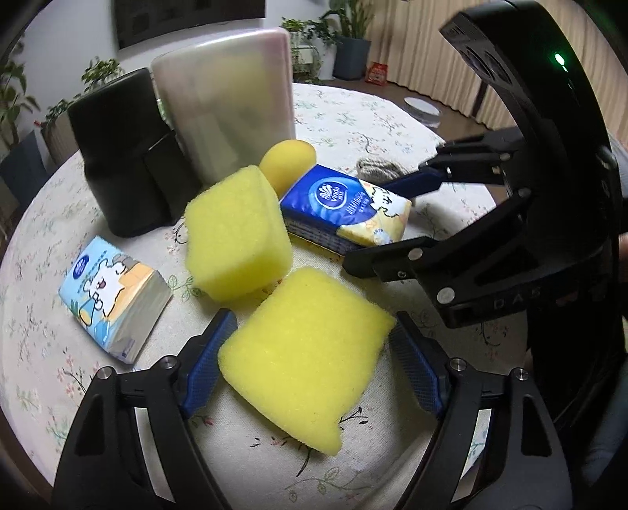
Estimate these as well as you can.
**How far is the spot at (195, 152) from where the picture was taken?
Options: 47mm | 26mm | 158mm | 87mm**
158mm

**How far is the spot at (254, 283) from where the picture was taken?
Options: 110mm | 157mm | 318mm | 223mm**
110mm

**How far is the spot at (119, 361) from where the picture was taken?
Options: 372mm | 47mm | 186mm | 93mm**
93mm

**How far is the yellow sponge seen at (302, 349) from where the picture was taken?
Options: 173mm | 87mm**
87mm

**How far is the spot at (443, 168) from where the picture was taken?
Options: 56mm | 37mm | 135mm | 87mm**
135mm

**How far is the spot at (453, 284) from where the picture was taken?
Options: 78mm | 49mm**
78mm

